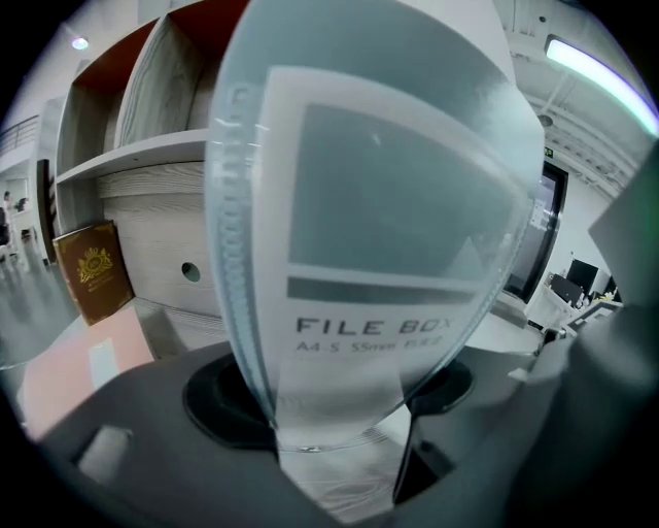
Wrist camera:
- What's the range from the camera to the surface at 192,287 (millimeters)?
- 278 mm
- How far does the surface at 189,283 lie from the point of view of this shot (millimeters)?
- 273 mm
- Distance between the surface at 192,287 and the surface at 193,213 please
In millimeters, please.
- 168 mm
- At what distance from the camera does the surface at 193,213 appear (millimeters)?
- 219 mm
